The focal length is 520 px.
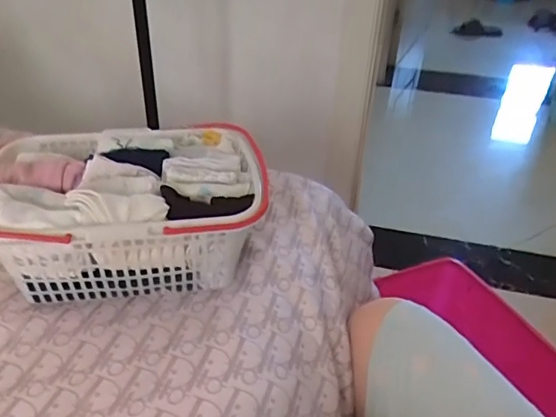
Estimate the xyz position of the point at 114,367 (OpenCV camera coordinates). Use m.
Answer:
(-0.147, 0.143, 0.460)

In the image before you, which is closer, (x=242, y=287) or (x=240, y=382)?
(x=240, y=382)

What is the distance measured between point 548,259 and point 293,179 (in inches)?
35.52

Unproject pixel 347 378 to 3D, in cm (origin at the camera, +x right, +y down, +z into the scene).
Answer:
(7.2, 17.7, 54.3)

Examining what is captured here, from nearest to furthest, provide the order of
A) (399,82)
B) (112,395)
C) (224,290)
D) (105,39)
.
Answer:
(112,395) → (224,290) → (105,39) → (399,82)

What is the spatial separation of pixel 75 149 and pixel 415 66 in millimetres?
2095

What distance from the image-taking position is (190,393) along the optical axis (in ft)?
1.458

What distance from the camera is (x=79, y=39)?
1.192 meters

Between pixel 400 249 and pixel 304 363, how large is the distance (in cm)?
84.4

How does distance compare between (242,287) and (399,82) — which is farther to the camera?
(399,82)

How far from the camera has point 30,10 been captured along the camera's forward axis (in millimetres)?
1258

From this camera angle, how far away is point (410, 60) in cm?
235.4

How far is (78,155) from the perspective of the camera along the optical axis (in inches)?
23.13

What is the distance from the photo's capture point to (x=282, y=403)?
46.2cm

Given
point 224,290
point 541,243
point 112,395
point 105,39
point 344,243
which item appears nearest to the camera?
point 112,395

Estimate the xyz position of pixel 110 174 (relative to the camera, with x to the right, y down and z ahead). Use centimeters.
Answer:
(-16.6, -3.4, 50.6)

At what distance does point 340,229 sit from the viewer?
2.244ft

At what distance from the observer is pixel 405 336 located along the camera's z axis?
524 millimetres

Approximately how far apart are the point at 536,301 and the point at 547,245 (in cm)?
23.4

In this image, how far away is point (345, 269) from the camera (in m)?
0.667

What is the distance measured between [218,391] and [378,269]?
0.868 meters

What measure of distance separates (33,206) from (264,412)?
0.277 meters
